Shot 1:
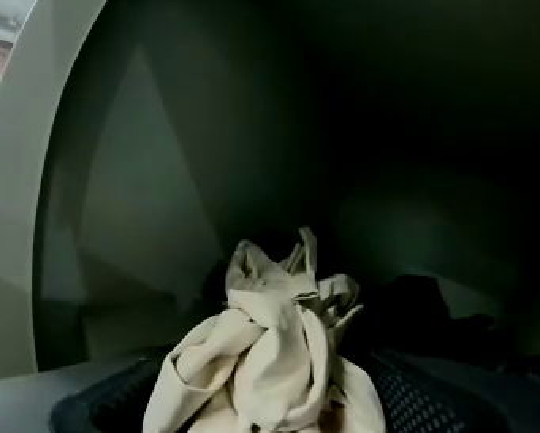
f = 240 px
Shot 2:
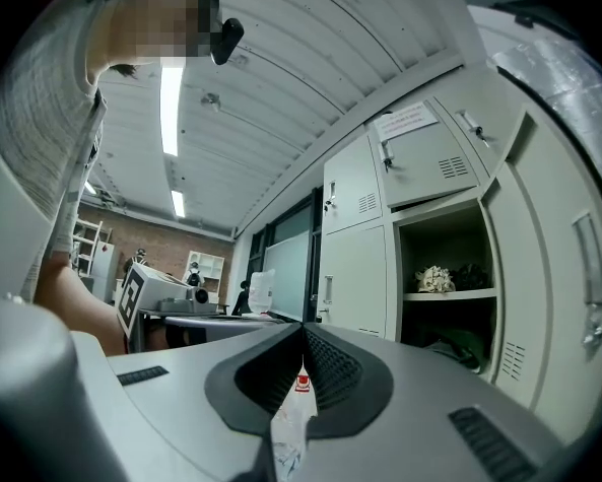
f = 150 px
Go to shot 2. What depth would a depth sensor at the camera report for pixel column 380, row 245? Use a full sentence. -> The picture puts pixel column 380, row 245 at a depth of 0.417 meters.
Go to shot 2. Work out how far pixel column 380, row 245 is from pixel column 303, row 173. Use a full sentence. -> Pixel column 380, row 245 and pixel column 303, row 173 are 1.818 meters apart.
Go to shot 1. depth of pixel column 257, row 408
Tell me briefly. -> The depth of pixel column 257, row 408 is 0.070 meters.
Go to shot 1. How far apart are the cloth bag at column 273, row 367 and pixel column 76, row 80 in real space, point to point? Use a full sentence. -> The direct distance between the cloth bag at column 273, row 367 and pixel column 76, row 80 works out to 0.129 meters.
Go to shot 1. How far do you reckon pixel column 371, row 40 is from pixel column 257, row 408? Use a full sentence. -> The segment joining pixel column 371, row 40 and pixel column 257, row 408 has a length of 0.181 meters.
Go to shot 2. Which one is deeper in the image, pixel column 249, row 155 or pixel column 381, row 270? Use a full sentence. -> Comparing how far pixel column 381, row 270 and pixel column 249, row 155 are from the camera, the farther is pixel column 249, row 155.
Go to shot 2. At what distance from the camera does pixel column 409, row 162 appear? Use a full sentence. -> Pixel column 409, row 162 lies at roughly 0.353 meters from the camera.
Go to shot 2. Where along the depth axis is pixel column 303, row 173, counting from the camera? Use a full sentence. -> From where the picture was taken, pixel column 303, row 173 is about 1.977 meters away.
